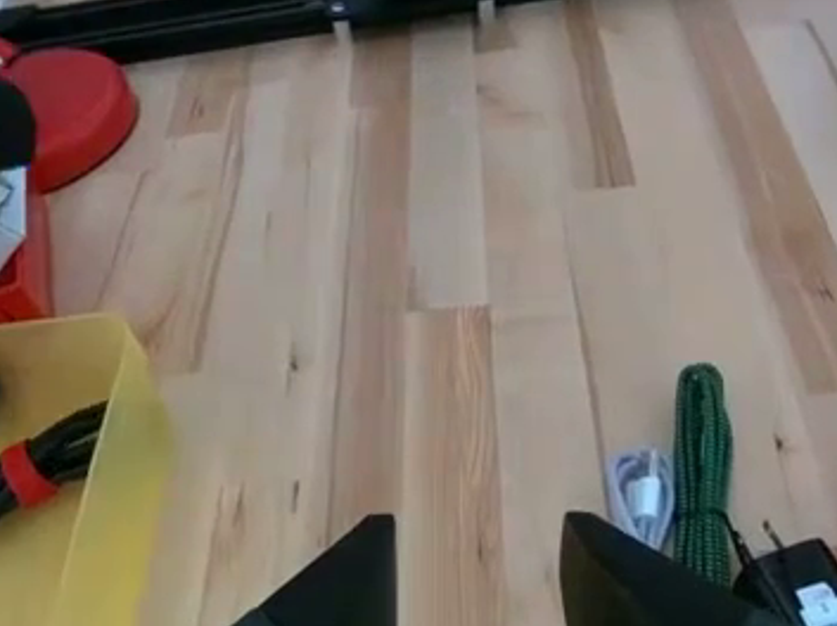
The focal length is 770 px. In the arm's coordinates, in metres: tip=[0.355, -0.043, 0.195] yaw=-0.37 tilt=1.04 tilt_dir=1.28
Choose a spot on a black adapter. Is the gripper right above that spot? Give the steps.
Black adapter: pixel (812, 601)
Where the gripper would land: below the picture
Gap right in the picture ≈ 0.106 m
Gap up in the picture ≈ 0.062 m
Picture right, in the arm's axes = (cos(yaw), sin(yaw)) = (cos(-0.37), sin(-0.37)) = (0.932, -0.362)
Picture up, in the arm's axes = (-sin(yaw), cos(yaw)) = (0.362, 0.932)
Move = gap right × picture right + gap up × picture up = 0.106 × (0.932, -0.362) + 0.062 × (0.362, 0.932) = (0.121, 0.019) m
Target = tip + move = (0.355, -0.043) + (0.121, 0.019) = (0.476, -0.024) m
Distance to move = √(0.121² + 0.019²) = 0.122 m
Lined up (within 0.02 m)? 0.122 ≥ 0.02, so no
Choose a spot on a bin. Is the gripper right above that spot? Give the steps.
Bin: pixel (114, 551)
Where the gripper would land: below the picture
Gap right in the picture ≈ -0.158 m
Gap up in the picture ≈ 0.102 m
Picture right, in the arm's axes = (cos(yaw), sin(yaw)) = (cos(-0.37), sin(-0.37)) = (0.932, -0.362)
Picture up, in the arm's axes = (-sin(yaw), cos(yaw)) = (0.362, 0.932)
Move = gap right × picture right + gap up × picture up = -0.158 × (0.932, -0.362) + 0.102 × (0.362, 0.932) = (-0.110, 0.152) m
Target = tip + move = (0.355, -0.043) + (-0.110, 0.152) = (0.245, 0.109) m
Distance to move = √((-0.110)² + 0.152²) = 0.188 m
Lined up (within 0.02 m)? 0.188 ≥ 0.02, so no
